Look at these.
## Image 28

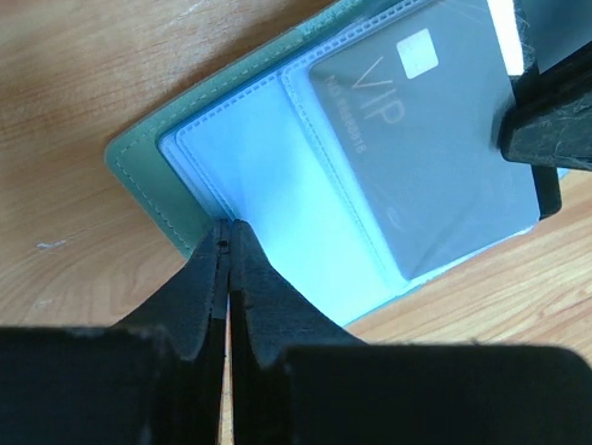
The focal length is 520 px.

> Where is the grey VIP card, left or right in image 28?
right
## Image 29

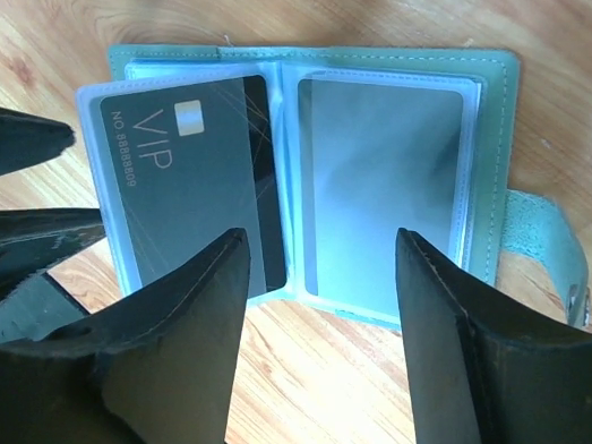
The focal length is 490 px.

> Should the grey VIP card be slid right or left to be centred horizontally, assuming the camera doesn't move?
right
